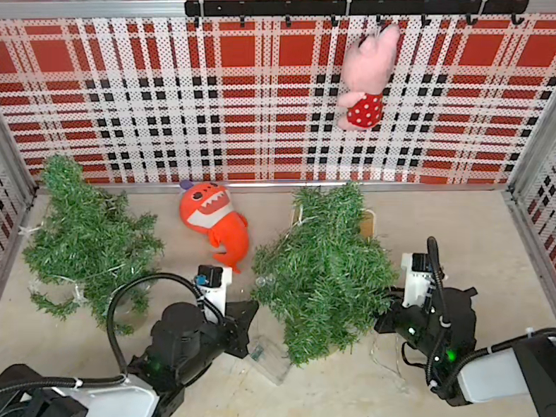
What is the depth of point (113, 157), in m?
1.234
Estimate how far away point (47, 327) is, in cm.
99.7
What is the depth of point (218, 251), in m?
1.097
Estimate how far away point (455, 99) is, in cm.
110.8
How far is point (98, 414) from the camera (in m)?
0.549
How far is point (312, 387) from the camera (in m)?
0.919
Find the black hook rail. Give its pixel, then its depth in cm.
(469, 6), 90.0 cm
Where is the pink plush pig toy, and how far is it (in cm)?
(365, 77), 95.3 cm
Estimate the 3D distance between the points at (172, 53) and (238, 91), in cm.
15.7
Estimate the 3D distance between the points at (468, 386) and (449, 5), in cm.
64.5
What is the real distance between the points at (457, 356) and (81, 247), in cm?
60.3
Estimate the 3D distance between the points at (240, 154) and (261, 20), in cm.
35.1
